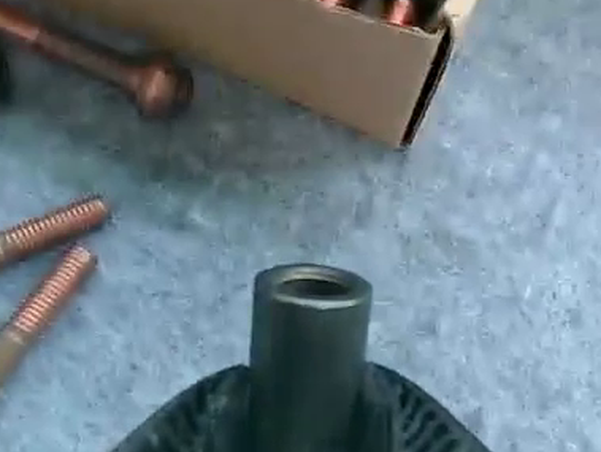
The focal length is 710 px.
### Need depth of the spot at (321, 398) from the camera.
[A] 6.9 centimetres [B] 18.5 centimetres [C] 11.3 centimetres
[C]

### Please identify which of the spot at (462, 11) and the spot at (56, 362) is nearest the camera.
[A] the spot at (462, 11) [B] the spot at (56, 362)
[A]

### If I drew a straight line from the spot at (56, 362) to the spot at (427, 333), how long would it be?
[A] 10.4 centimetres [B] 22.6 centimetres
[A]

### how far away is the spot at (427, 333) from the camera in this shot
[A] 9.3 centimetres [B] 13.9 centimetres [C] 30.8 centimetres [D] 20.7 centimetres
[D]

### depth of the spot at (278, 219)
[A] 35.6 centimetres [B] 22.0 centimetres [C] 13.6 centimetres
[B]

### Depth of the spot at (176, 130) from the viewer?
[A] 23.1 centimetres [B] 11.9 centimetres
[A]

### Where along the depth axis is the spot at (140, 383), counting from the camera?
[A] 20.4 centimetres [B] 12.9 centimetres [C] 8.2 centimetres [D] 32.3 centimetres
[A]

